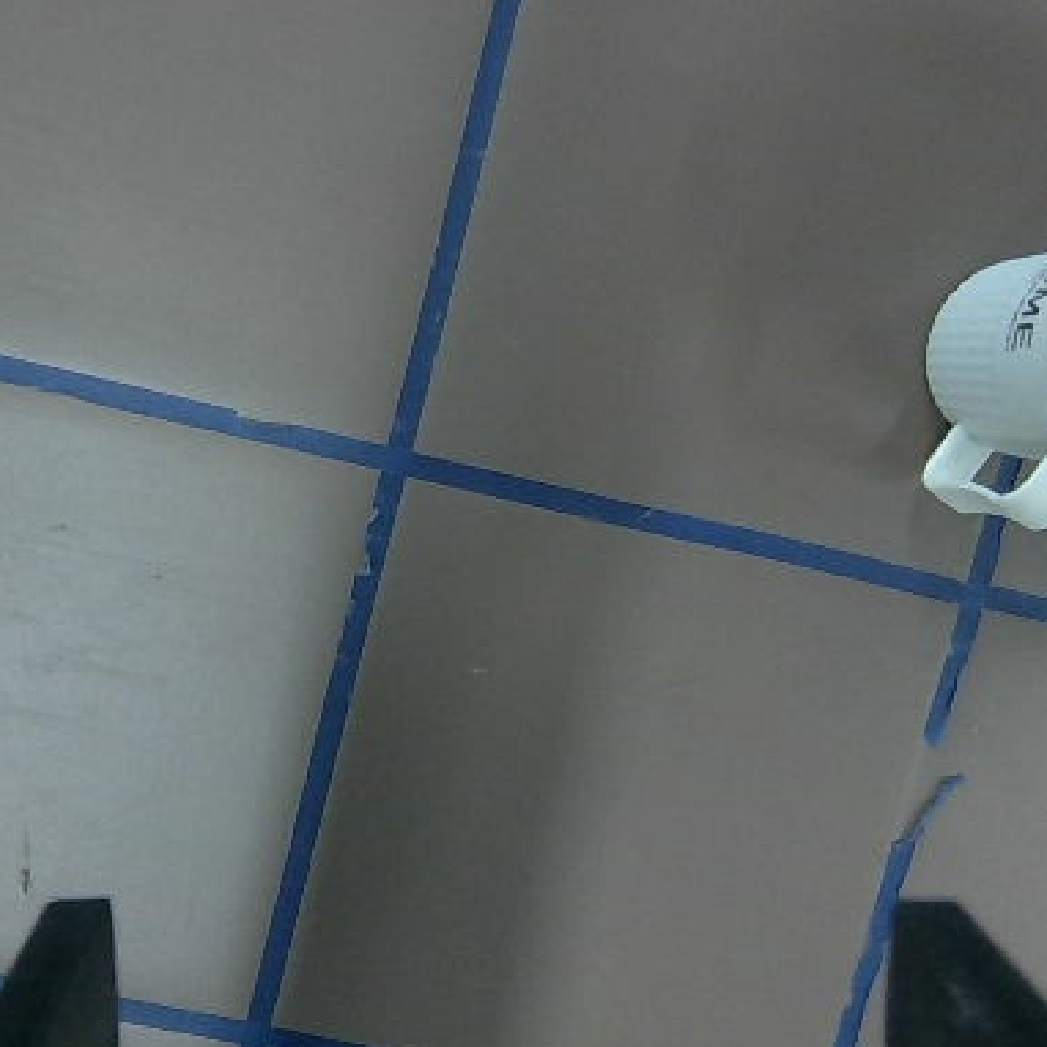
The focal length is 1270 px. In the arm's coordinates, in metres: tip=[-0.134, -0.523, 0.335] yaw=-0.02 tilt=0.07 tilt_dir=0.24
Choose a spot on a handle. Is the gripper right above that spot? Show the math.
Handle: at (1040, 500)
Where the gripper would land: (371, 547)
Offset right in the picture ≈ 0.220 m
Offset up in the picture ≈ 0.023 m
Picture right, in the arm's axes = (cos(yaw), sin(yaw)) = (cos(-0.02), sin(-0.02)) = (1.000, -0.020)
Picture up, in the arm's axes = (-sin(yaw), cos(yaw)) = (0.020, 1.000)
Move = offset right × picture right + offset up × picture up = 0.220 × (1.000, -0.020) + 0.023 × (0.020, 1.000) = (0.220, 0.019) m
New position = tip + move = (-0.134, -0.523) + (0.220, 0.019) = (0.086, -0.504) m
Distance to move = √(0.220² + 0.019²) = 0.221 m
Lined up (within 0.02 m)? 0.221 ≥ 0.02, so no
